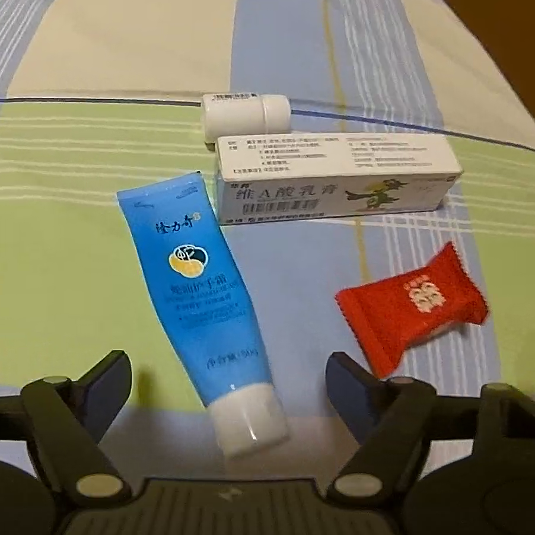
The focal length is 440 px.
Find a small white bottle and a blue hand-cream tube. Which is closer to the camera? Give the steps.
Small white bottle: at (247, 112), depth ≈ 22.2 cm
Blue hand-cream tube: at (194, 291), depth ≈ 19.0 cm
Compare the depths: 19.0 < 22.2
Closer: blue hand-cream tube
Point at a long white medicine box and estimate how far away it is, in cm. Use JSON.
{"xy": [336, 178], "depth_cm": 19.5}
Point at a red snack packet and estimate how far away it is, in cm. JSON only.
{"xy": [413, 305], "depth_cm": 18.4}
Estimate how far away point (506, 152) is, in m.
0.26
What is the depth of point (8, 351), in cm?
18.1
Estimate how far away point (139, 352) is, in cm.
18.8
